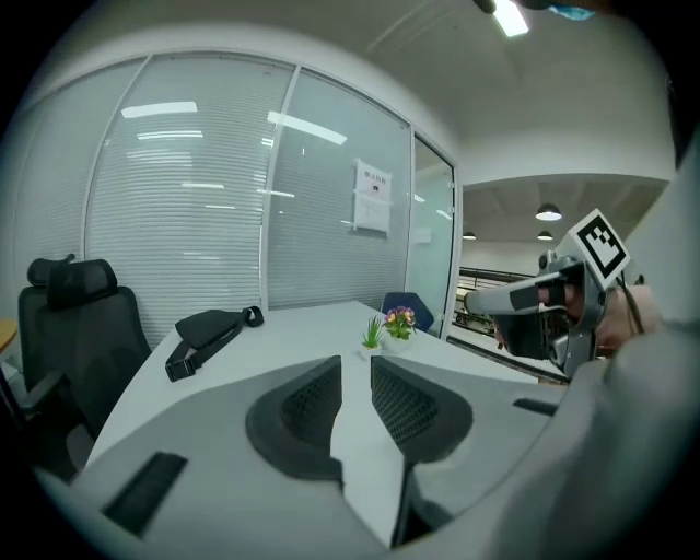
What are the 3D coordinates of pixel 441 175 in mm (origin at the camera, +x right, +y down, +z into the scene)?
(1038, -1198, 1619)

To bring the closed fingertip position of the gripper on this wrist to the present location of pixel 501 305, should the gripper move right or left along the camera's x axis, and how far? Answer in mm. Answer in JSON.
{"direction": "right", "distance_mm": 134}

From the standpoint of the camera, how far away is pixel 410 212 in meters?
1.286

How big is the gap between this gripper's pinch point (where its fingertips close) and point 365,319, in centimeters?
69.2

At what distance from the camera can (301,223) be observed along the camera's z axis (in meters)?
0.856

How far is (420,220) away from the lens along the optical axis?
4.759 ft

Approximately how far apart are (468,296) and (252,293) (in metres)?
0.879

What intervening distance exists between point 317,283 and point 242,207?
574 mm

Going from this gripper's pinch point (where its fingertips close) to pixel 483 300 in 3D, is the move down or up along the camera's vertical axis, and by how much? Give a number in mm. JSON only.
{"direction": "up", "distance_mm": 31}

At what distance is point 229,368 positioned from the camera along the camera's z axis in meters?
0.350

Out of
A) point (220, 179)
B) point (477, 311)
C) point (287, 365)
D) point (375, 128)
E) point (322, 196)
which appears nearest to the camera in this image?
point (477, 311)

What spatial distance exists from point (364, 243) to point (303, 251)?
0.419 meters

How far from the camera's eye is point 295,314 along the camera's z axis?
31.07 inches

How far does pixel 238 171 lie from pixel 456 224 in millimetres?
2189

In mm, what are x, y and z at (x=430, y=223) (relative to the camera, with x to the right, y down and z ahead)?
(795, -552, 1556)

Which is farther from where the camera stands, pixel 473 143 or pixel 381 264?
pixel 473 143

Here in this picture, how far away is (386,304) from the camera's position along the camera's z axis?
104.1 centimetres

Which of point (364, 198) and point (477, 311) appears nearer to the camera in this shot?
point (477, 311)

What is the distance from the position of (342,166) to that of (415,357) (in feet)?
3.566

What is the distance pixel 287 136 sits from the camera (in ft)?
2.353

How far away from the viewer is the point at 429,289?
1.695 metres

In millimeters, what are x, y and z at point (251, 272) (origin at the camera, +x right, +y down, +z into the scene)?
(-506, -23, 745)

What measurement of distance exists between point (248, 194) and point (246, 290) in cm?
47.9

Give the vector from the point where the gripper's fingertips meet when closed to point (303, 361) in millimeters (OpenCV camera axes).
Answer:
(-150, 190, 326)

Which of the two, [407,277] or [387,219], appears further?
[407,277]

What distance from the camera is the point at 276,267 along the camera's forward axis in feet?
2.685

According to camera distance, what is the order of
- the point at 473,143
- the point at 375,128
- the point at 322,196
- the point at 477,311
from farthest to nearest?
the point at 473,143 → the point at 375,128 → the point at 322,196 → the point at 477,311
